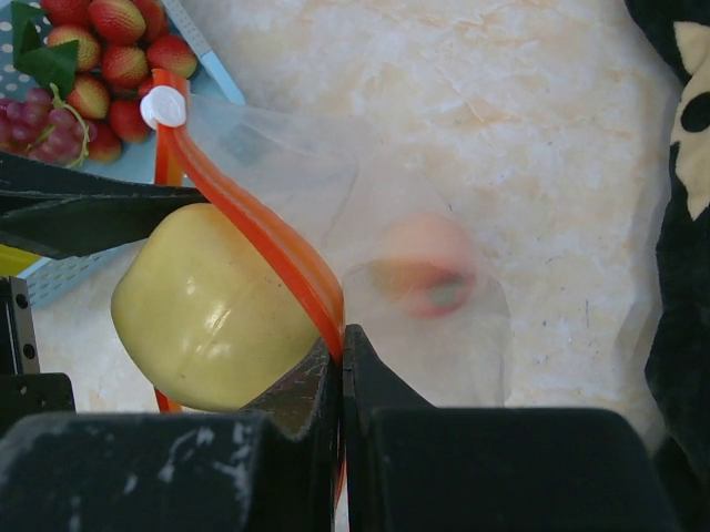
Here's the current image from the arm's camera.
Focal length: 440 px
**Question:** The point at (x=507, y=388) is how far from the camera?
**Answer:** 15.0 in

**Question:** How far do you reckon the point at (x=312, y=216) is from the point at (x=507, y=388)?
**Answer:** 9.0 in

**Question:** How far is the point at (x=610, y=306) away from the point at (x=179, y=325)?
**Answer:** 14.8 in

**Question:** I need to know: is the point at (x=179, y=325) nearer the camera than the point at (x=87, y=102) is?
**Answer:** Yes

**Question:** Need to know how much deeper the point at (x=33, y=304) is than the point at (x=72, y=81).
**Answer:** 2.4 in

